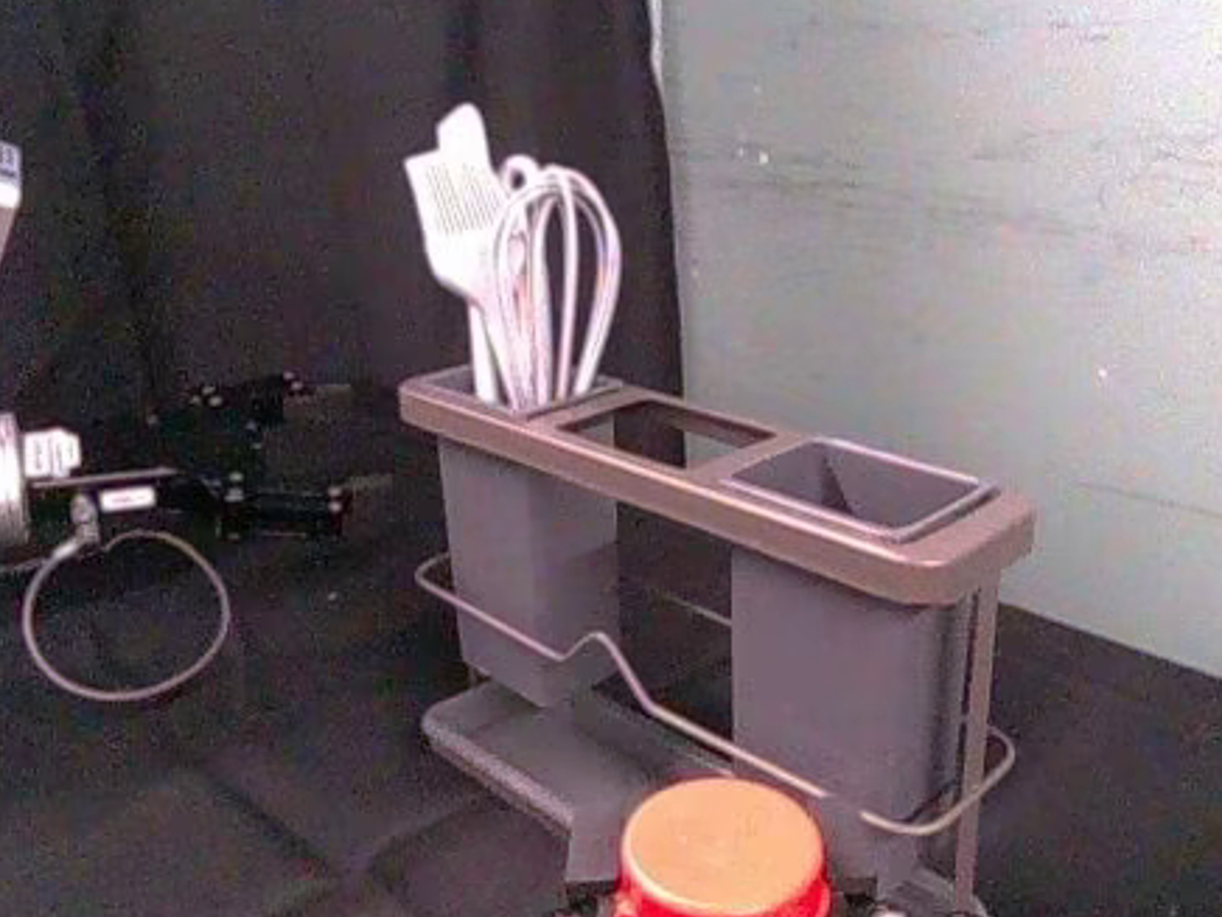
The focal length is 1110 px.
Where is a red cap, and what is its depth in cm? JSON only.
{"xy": [727, 887], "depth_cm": 13.3}
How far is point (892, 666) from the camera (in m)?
0.298
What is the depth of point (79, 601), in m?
0.597
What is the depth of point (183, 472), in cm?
48.1
